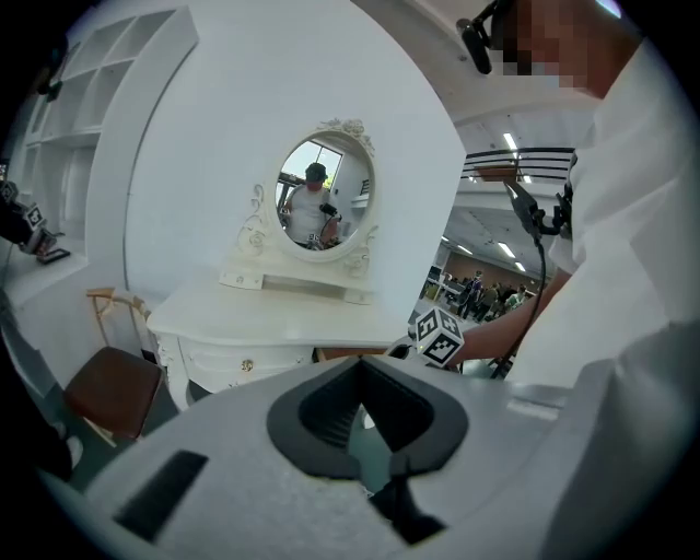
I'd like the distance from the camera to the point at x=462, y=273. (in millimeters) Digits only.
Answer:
4752
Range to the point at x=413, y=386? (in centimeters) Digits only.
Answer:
6.8
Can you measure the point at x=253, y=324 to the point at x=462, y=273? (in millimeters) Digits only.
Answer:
5709
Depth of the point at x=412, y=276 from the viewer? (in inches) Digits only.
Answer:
42.6
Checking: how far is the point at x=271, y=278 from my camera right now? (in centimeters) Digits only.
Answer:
73.5
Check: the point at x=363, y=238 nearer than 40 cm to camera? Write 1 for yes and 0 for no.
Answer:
0
